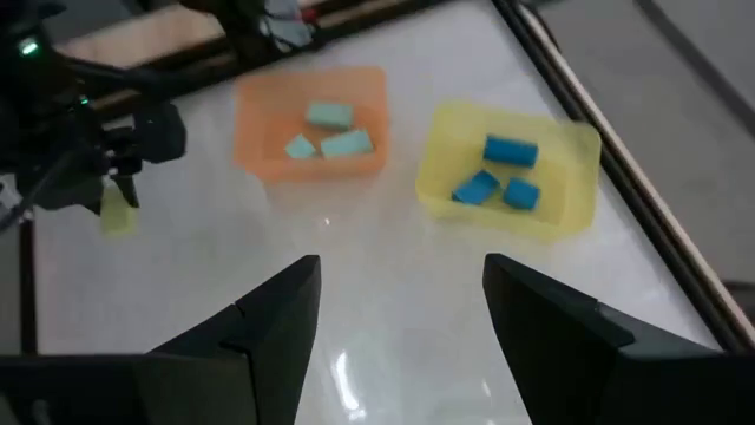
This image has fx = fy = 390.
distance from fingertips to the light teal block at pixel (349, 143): 390 millimetres
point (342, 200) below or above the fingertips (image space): Above
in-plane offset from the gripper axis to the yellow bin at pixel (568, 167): Right by 229 millimetres and down by 61 millimetres
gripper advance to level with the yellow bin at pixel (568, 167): 370 millimetres
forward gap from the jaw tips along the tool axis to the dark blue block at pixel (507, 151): 363 millimetres
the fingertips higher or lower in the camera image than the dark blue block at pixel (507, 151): Lower
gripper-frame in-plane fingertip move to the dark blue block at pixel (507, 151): Right by 148 millimetres and down by 40 millimetres
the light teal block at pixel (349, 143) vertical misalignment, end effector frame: Down by 35 millimetres
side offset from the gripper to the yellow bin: Right by 229 millimetres
